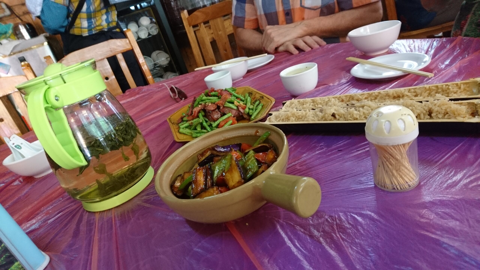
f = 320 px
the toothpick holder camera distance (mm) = 366
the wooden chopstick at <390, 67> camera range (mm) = 685
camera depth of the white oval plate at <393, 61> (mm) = 793
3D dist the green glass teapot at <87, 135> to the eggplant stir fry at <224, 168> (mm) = 234
